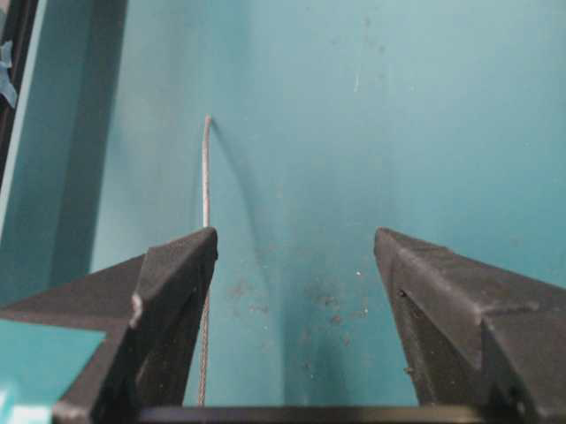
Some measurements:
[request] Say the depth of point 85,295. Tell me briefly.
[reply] Estimated at 9.1 cm.
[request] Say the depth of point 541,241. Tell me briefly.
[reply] Estimated at 21.2 cm.
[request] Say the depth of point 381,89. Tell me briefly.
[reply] Estimated at 22.9 cm.
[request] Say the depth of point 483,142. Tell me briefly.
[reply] Estimated at 22.3 cm.
